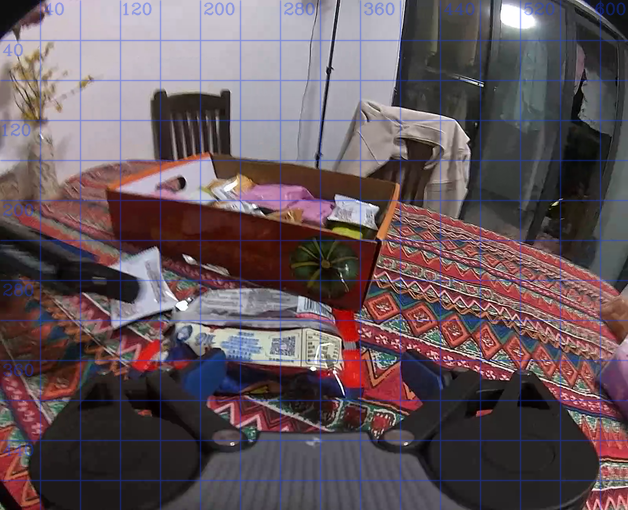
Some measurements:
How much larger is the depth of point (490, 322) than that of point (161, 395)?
18.2 cm

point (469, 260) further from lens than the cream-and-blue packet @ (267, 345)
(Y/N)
Y

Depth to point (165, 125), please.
76.2 cm

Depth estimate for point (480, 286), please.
30.8 cm

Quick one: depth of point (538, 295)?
31.0 cm

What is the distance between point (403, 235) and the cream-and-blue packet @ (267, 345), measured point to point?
31.5 cm

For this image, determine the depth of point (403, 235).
40.4 cm

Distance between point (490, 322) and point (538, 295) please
14.1 cm

